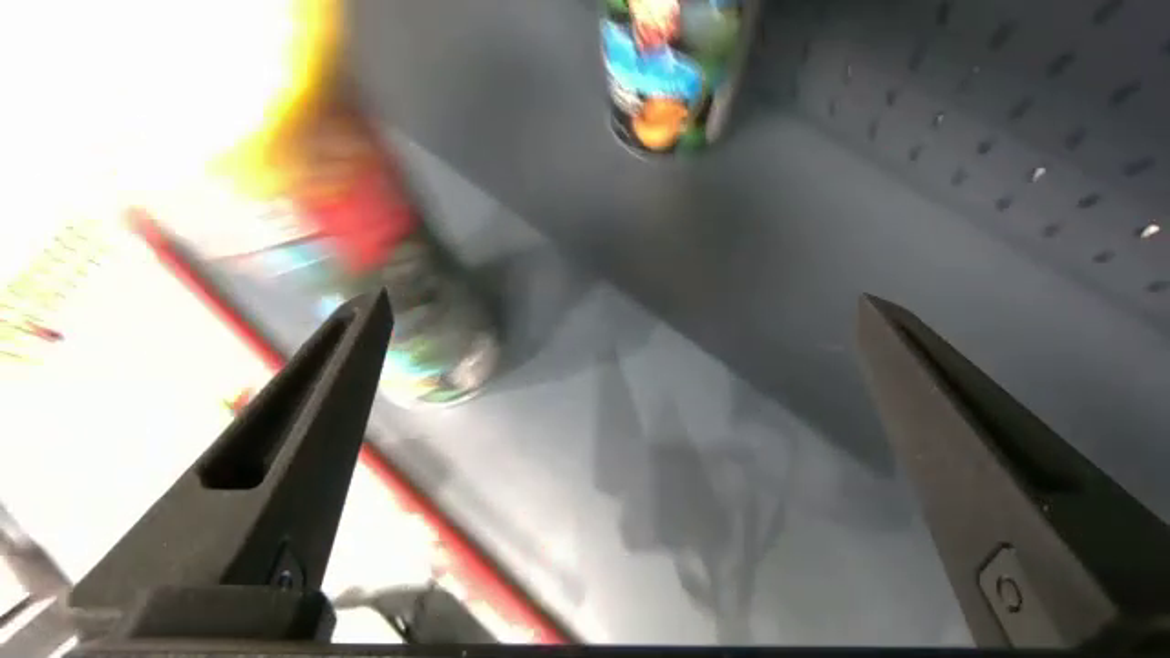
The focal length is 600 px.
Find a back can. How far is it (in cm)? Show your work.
Location: (677, 74)
Endpoints: (606, 77), (741, 77)
Apparent size = 741 - 606 = 135 px
Actual size ≈ 7.2 cm
Depth = focal length × actual size / apparent size = 600 × 7.2 / 135 = 32.0 cm
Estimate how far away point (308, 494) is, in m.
0.083
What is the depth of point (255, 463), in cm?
8.2
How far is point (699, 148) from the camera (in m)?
0.368
